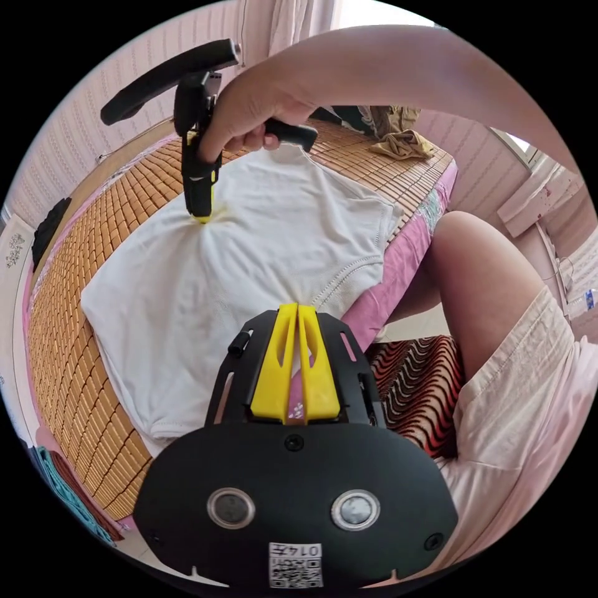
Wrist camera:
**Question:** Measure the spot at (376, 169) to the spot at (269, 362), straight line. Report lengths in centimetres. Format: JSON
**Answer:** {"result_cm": 47.8}

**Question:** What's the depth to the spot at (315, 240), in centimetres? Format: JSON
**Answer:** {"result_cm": 21.9}

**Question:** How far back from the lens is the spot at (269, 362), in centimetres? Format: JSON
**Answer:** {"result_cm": 7.9}

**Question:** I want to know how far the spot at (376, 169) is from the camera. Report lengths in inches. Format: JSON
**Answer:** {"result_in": 13.0}

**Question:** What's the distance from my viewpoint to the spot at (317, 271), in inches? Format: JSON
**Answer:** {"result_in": 8.1}

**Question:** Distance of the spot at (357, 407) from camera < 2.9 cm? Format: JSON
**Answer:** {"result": false}

